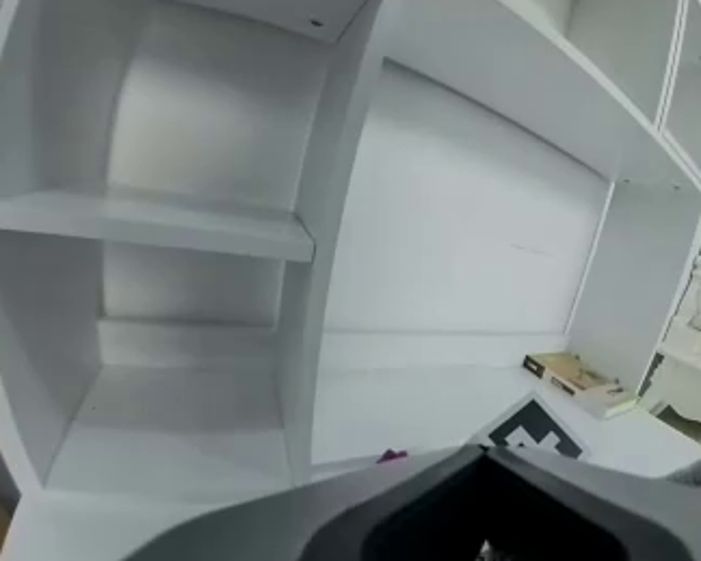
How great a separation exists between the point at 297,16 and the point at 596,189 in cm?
71.2

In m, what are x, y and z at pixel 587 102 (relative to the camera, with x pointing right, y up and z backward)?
(0.288, 0.245, -0.318)

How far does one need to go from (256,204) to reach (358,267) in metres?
0.178

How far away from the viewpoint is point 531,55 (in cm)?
27.6

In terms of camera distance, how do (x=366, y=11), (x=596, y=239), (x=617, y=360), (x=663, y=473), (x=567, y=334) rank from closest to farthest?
(x=366, y=11), (x=663, y=473), (x=617, y=360), (x=596, y=239), (x=567, y=334)

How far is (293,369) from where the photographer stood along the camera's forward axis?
33.4cm

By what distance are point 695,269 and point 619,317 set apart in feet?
3.131

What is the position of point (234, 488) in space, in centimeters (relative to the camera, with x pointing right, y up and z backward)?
(-12.9, -20.2, -31.3)

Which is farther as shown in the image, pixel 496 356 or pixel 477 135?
pixel 496 356

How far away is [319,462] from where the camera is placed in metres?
0.358

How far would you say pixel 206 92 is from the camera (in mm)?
405

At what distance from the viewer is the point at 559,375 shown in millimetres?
577

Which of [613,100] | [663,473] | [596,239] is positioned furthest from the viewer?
[596,239]

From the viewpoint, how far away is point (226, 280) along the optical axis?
0.485 metres

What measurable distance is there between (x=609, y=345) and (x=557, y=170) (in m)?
0.444

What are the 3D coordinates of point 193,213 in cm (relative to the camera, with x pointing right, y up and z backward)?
(-14.0, 5.7, -29.8)

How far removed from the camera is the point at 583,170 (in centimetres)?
58.7

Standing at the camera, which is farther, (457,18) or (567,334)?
(567,334)

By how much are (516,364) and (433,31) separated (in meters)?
0.677

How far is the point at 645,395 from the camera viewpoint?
964mm

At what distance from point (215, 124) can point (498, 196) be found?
47.2 centimetres

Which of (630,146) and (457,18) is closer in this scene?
(457,18)

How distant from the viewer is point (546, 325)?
69.9 centimetres
